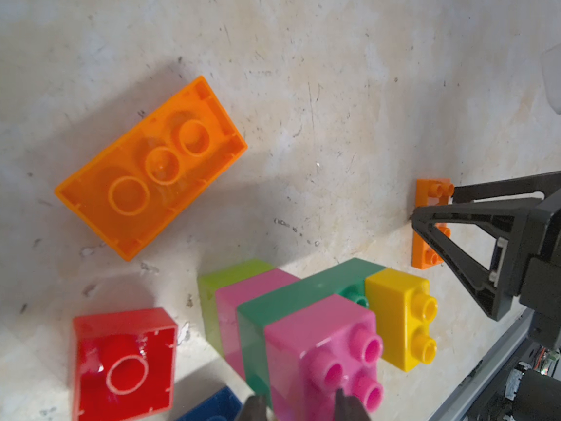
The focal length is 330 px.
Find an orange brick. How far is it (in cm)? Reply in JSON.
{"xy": [142, 181], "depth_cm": 11.5}
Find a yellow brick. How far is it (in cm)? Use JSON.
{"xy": [402, 303], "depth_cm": 11.6}
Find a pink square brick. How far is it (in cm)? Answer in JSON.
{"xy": [324, 345], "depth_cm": 9.1}
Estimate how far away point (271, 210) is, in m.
0.16
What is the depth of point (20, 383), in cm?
11.2
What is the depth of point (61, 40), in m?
0.11
